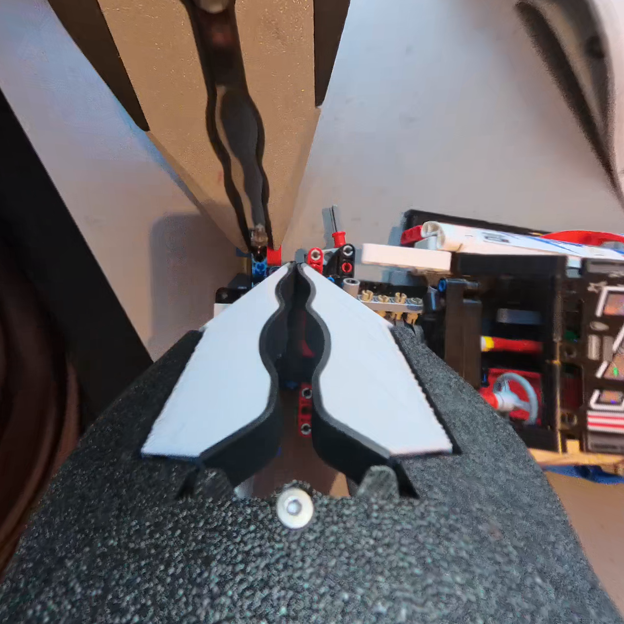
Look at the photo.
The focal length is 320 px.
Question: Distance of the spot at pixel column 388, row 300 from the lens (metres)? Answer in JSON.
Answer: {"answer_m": 0.152}

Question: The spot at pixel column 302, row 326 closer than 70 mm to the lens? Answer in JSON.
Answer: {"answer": false}

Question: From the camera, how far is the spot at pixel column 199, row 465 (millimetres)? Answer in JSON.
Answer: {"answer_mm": 62}

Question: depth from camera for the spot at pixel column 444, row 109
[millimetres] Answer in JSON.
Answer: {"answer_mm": 194}

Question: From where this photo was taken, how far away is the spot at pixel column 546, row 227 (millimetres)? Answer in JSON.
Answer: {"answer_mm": 204}

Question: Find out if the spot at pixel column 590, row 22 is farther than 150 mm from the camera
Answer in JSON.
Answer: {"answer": true}

